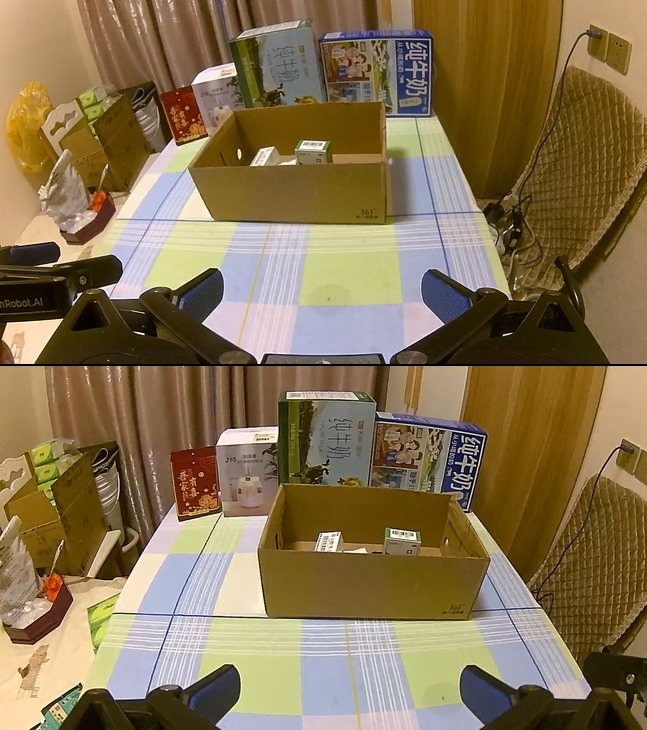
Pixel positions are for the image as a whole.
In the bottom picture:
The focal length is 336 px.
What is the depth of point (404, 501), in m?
0.616
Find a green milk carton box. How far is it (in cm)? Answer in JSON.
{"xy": [325, 437], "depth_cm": 64.7}
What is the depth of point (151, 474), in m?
1.441
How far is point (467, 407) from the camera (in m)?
0.742
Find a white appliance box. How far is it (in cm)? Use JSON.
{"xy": [244, 472], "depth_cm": 67.0}
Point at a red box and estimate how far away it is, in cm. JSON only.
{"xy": [196, 482], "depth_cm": 67.0}
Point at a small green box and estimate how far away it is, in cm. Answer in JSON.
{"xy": [402, 541], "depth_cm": 50.3}
